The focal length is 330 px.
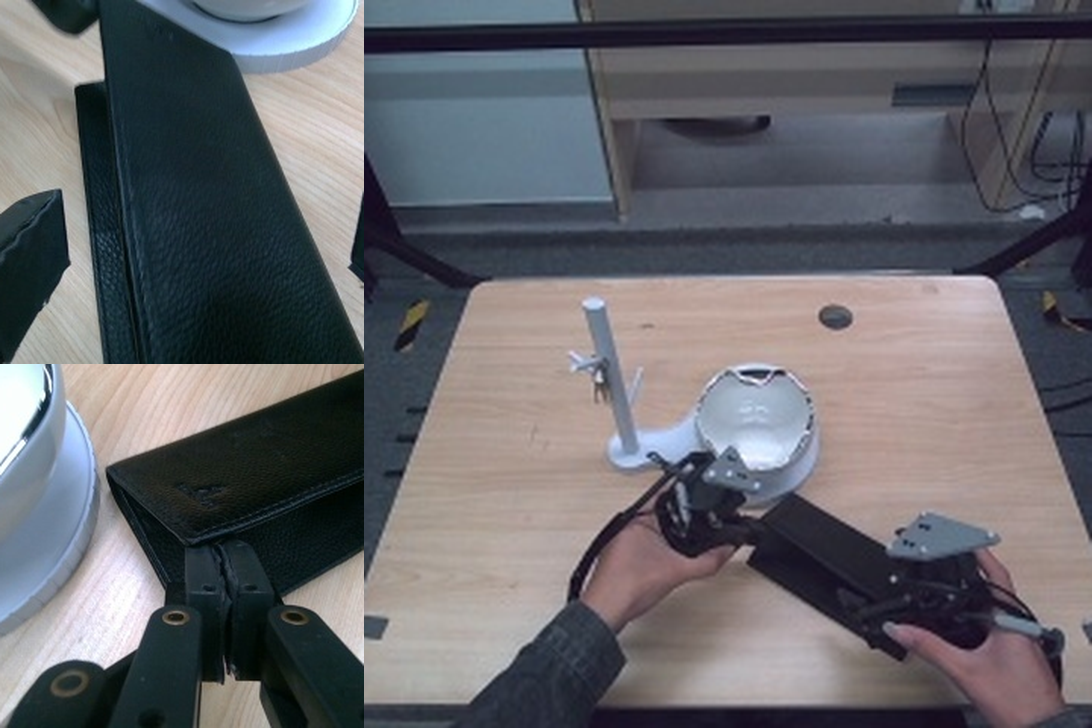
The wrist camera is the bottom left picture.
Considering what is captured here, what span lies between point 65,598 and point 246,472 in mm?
98

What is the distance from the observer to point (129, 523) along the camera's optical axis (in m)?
0.167

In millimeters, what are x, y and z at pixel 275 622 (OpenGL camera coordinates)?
(20, -16, -69)

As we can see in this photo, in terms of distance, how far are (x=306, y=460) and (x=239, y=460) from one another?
0.088 ft

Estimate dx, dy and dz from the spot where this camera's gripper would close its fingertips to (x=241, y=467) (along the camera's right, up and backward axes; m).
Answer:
(0.014, 0.038, -0.014)

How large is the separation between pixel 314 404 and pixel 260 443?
52mm

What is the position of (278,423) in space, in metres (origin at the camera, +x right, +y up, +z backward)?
(0.048, 0.061, -0.163)

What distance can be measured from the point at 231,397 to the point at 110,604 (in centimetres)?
15.0

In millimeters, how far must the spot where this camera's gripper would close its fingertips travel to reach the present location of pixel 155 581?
52

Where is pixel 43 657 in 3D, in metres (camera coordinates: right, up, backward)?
(-0.060, -0.049, -0.143)

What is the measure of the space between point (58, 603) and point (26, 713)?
107 millimetres

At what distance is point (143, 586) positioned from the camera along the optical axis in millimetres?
159

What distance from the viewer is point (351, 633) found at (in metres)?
0.159

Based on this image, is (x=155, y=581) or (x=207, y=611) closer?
(x=207, y=611)

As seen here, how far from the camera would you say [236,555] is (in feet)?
0.297

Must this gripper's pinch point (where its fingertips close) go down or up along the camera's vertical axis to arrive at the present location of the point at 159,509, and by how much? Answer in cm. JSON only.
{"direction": "up", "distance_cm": 2.0}

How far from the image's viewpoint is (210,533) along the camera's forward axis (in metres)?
0.096

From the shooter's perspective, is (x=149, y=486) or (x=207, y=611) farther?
(x=149, y=486)

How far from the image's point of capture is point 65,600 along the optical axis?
0.502ft

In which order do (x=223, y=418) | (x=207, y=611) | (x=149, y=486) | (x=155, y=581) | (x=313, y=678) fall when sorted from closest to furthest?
(x=313, y=678) < (x=207, y=611) < (x=149, y=486) < (x=155, y=581) < (x=223, y=418)

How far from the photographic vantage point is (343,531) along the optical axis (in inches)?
6.78

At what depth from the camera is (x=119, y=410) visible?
198 mm

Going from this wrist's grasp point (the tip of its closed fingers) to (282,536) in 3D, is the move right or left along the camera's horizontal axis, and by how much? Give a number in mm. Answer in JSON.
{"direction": "right", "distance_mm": 42}

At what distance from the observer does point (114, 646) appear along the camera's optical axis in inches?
5.79

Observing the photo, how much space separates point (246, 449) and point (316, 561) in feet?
0.220

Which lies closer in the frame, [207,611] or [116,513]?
[207,611]

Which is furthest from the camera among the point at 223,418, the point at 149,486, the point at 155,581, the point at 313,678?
the point at 223,418
